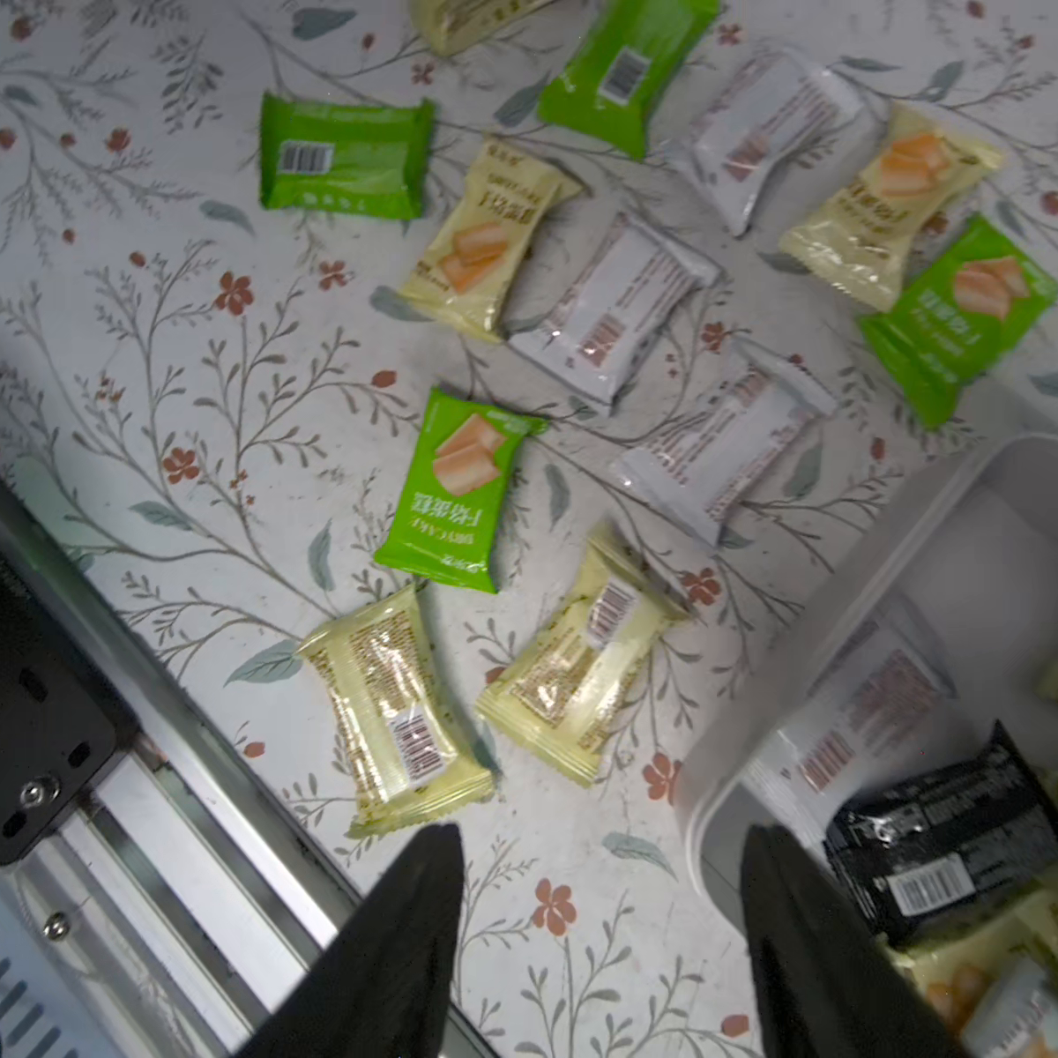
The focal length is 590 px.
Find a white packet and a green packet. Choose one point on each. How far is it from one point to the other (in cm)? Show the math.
White packet: at (592, 339), depth ≈ 25.5 cm
Green packet: at (962, 317), depth ≈ 25.1 cm
Gap across the image ≈ 15.7 cm
Depth gap = 25.5 - 25.1 = 0.4 cm
Straight-line distance = sqrt(gap across the image^2 + depth gap^2) = sqrt(15.7^2 + 0.4^2) = 15.7 cm
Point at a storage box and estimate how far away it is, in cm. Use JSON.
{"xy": [1009, 538], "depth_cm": 24.8}
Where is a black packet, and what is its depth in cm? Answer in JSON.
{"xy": [932, 846], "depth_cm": 21.5}
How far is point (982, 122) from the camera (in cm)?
28.0
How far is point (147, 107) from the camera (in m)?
0.297
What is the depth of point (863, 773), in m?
0.221
